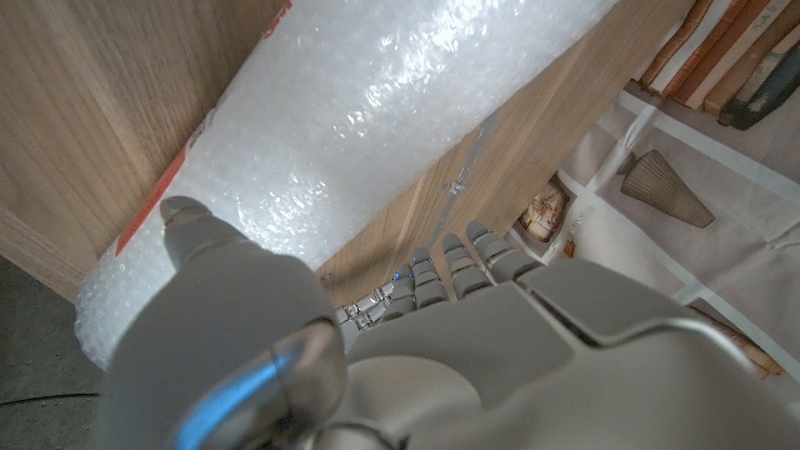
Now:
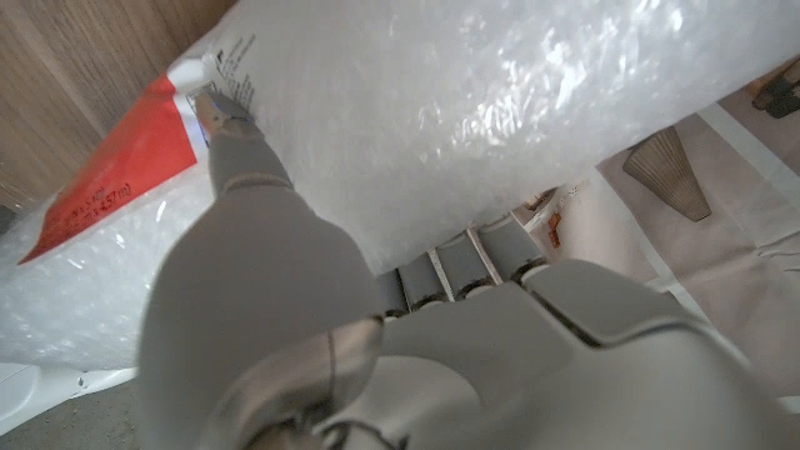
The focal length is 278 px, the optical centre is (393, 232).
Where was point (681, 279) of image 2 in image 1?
[708, 283]
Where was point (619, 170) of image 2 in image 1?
[618, 193]
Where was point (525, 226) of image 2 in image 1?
[541, 257]
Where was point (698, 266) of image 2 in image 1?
[719, 269]
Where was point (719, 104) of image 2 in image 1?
[689, 126]
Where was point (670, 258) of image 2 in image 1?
[690, 265]
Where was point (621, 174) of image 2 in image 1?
[621, 196]
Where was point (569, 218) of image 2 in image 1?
[583, 243]
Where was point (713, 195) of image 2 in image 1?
[710, 202]
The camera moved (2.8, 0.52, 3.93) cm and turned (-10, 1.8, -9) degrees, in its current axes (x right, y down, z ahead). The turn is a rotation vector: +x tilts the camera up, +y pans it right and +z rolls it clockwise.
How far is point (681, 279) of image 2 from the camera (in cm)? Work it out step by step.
In image 1: (708, 283)
Lens distortion: small
With the camera's turn undone = (708, 283) rotated by (10, -1.8, 9) degrees = (672, 278)
Disparity in x = 672 − 681 = -9 px, too small to triangulate
Depth by eye ≈ 39.7 cm
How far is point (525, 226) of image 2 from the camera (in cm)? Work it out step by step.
In image 1: (541, 257)
Lens distortion: small
With the camera's turn undone = (541, 257) rotated by (10, -1.8, 9) degrees = (527, 230)
Disparity in y = 230 − 226 = 4 px, too small to triangulate
Depth by eye ≈ 62.6 cm
